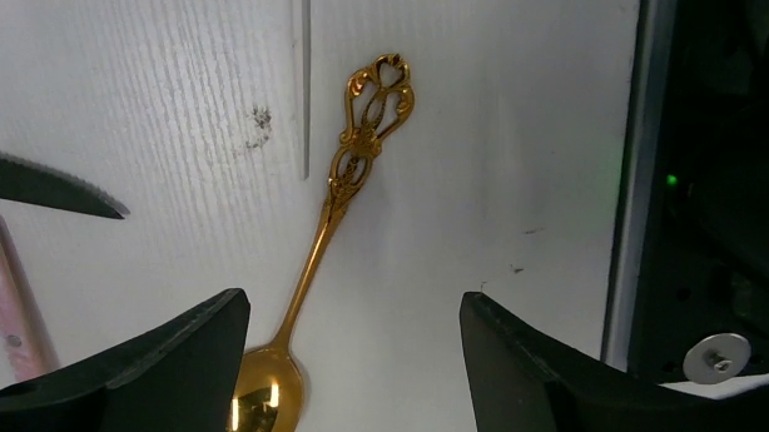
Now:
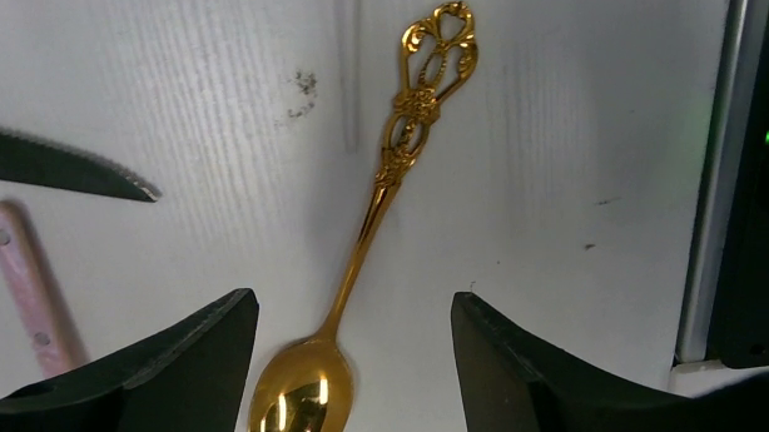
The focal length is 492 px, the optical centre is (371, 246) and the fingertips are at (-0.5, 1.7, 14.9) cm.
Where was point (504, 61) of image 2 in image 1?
[437, 106]
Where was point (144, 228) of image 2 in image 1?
[113, 242]
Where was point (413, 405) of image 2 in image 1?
[361, 410]
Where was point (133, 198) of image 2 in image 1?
[103, 215]
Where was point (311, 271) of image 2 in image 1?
[266, 284]
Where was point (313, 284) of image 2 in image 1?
[268, 297]
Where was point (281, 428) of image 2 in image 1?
[234, 429]
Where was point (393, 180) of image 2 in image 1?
[340, 207]
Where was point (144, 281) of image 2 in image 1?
[112, 290]
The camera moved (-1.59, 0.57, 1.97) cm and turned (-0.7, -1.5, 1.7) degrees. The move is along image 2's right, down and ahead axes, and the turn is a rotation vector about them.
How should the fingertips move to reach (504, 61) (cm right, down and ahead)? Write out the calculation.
In image 1: (437, 106)
Lens distortion: small
With the camera's turn undone = (437, 106) rotated by (0.7, 1.5, -1.7) degrees = (446, 97)
Parallax in x = 446 - 504 = -58 px
Pixels from centre = 446 - 371 = 75 px
Depth = (focal length * move right - pixels from centre * move ahead) / parallax = (492 * (-1.59) - 75 * 1.97) / (-58) = (-782.28 - 147.75) / (-58) = -930.03 / (-58) = 16.0 cm
Right of the camera = (x - centre x) * depth / focal length = (504 - 371) * 16.0 / 492 = 4.3 cm
Down from the camera = (y - centre y) * depth / focal length = (61 - 246) * 16.0 / 492 = -6.0 cm
Offset = (right, down, depth) - fingertips = (4.3, -6.0, 16.0) - (-0.5, 1.7, 14.9) = (4.8, -7.7, 1.1) cm
Would closing now pinch that exact spot? no
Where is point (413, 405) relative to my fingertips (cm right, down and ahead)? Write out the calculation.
In image 1: (361, 410)
Lens distortion: small
With the camera's turn undone = (361, 410) rotated by (0.7, 1.5, -1.7) degrees = (379, 403)
Parallax in x = 379 - 413 = -34 px
Pixels from centre = 379 - 371 = 8 px
Depth = (focal length * move right - pixels from centre * move ahead) / parallax = (492 * (-1.59) - 8 * 1.97) / (-34) = (-782.28 - 15.76) / (-34) = -798.04 / (-34) = 23.5 cm
Right of the camera = (x - centre x) * depth / focal length = (413 - 371) * 23.5 / 492 = 2.0 cm
Down from the camera = (y - centre y) * depth / focal length = (405 - 246) * 23.5 / 492 = 7.6 cm
Offset = (right, down, depth) - fingertips = (2.0, 7.6, 23.5) - (-0.5, 1.7, 14.9) = (2.5, 5.9, 8.6) cm
Would closing now pinch that exact spot? no
